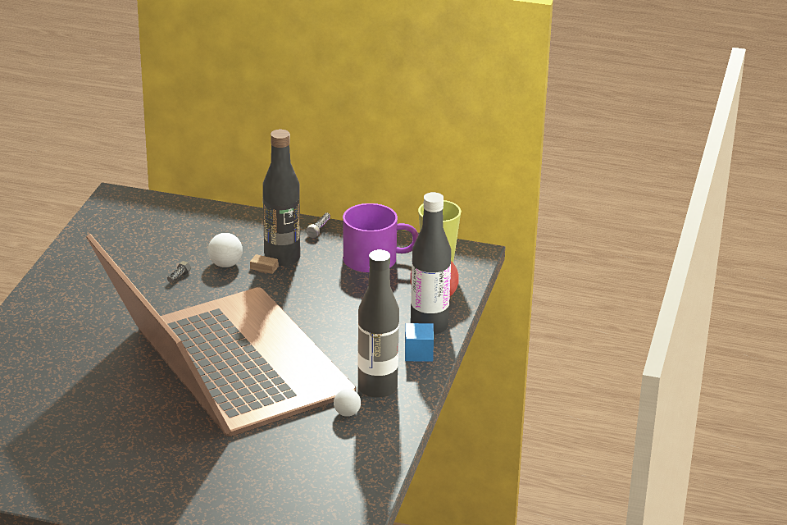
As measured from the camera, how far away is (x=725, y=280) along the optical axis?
461.3 cm

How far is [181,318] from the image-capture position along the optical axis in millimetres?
2897

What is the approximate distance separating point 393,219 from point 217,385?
0.479 metres

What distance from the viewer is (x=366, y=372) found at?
2734mm

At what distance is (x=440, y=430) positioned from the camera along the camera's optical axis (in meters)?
3.658

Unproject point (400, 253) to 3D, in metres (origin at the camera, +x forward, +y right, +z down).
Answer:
(3.092, 0.012, -0.014)

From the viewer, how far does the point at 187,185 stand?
3.516 m

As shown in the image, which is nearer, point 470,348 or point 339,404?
point 339,404

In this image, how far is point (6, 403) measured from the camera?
2724mm

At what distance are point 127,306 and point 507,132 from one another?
0.807 metres

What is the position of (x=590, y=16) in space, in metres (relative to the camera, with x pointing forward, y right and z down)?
(5.914, 0.630, -0.785)

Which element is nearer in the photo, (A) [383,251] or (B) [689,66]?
(A) [383,251]

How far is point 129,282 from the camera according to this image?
2651 millimetres

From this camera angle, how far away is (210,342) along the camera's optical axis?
2.842 meters

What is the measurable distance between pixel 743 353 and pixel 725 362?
6.1 centimetres

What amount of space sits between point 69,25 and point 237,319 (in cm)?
311.1

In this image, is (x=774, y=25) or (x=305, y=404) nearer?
(x=305, y=404)
